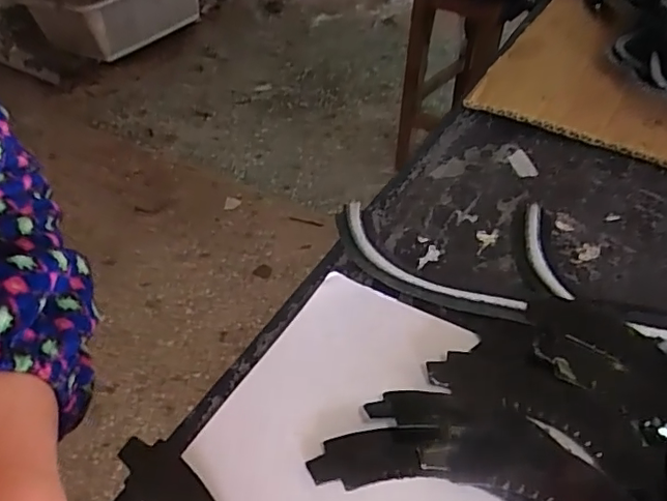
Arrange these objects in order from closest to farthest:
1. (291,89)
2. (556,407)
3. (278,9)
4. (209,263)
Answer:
(556,407)
(209,263)
(291,89)
(278,9)

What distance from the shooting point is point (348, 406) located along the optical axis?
0.22 metres

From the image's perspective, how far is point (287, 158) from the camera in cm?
174.4

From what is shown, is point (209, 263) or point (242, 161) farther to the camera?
point (242, 161)

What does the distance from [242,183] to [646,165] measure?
1.39 metres

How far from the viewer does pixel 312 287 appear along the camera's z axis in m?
0.27

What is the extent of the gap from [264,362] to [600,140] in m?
0.24

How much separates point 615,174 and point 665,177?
0.088ft

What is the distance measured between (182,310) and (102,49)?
139.6 cm

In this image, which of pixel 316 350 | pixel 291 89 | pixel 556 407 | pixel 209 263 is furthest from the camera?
pixel 291 89

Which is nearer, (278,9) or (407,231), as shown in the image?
(407,231)

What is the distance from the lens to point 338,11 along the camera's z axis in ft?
8.49

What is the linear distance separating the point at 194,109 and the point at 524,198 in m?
1.81

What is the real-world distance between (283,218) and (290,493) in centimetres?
132.5

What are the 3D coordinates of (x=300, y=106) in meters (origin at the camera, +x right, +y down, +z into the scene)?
(-0.111, -0.490, 1.987)

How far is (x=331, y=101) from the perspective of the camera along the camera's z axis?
1.96 metres

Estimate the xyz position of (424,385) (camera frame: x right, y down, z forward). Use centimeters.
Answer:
(3.4, 5.1, 22.3)

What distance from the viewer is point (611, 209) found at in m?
0.30

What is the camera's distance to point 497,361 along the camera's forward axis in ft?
0.76

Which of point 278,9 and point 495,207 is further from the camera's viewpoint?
point 278,9

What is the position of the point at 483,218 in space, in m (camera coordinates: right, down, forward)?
(0.076, -0.016, 0.299)

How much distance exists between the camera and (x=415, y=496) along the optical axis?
0.638 ft

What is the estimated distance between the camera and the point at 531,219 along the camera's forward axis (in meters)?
0.30
